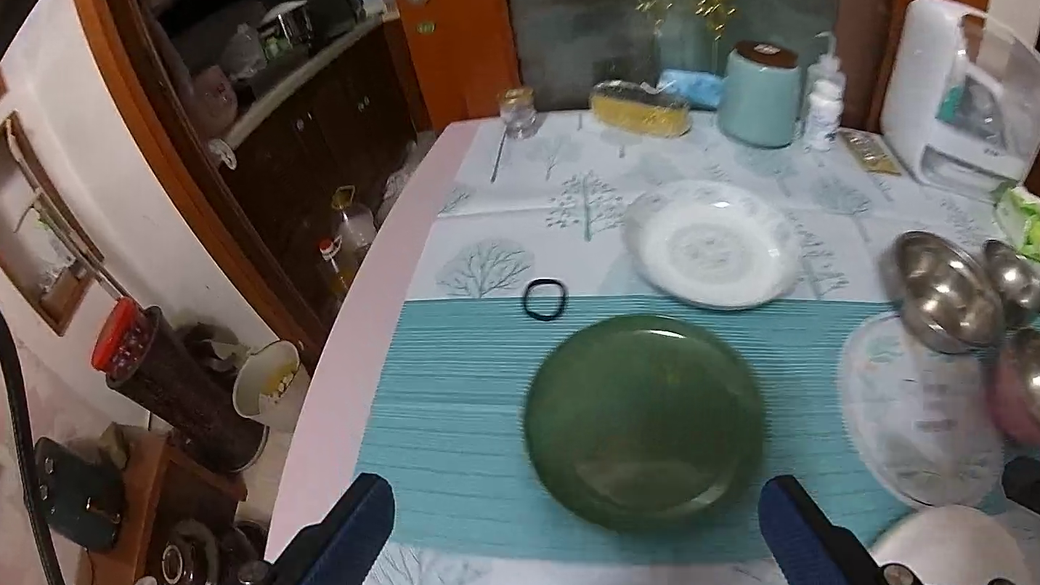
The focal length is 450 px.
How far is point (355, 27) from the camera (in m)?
1.366
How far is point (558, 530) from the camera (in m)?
0.285
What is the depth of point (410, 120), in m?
1.895
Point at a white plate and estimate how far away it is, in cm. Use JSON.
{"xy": [709, 243], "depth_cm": 42.0}
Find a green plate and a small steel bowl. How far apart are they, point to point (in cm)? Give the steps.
Green plate: pixel (645, 413), depth ≈ 32.3 cm
Small steel bowl: pixel (947, 302), depth ≈ 34.9 cm
Offset across the image ≈ 36.1 cm
Depth offset = 34.9 - 32.3 = 2.6 cm
Total distance = √(offset across the image² + depth offset²) = √(36.1² + 2.6²) = 36.2 cm
